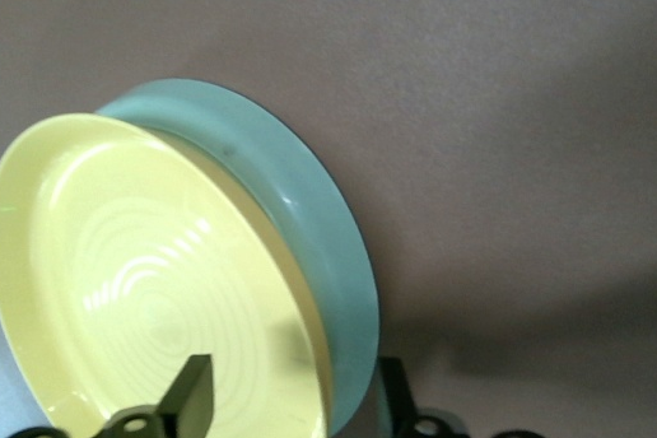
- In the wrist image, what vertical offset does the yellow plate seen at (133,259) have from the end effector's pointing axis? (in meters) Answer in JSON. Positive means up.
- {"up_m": 0.029}
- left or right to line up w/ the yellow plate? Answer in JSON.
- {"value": "left"}
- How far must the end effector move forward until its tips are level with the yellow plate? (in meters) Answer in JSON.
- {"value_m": 0.059}
